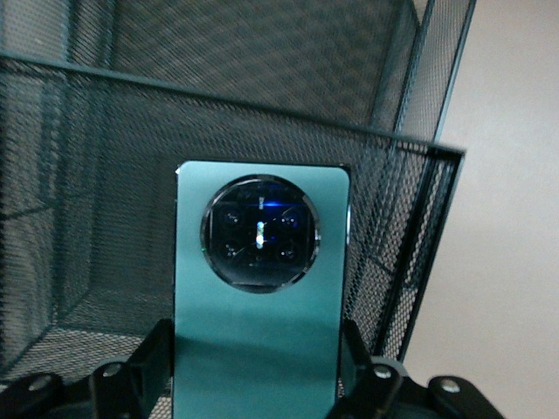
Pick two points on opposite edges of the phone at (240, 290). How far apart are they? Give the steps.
Physical size ≈ 6.9 cm
Edges: (174, 289), (341, 292)
Apparent size = sqrt((341 - 174)^2 + (292 - 289)^2) = 167 px
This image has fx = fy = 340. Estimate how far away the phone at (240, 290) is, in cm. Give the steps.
Depth = focal length * physical size / apparent size = 340 * 6.9 / 167 = 14.0 cm
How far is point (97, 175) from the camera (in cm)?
29.7
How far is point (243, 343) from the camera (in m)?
0.141
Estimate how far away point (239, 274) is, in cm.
13.5
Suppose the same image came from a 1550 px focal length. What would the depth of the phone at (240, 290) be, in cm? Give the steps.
Depth = focal length * physical size / apparent size = 1550 * 6.9 / 167 = 64.0 cm
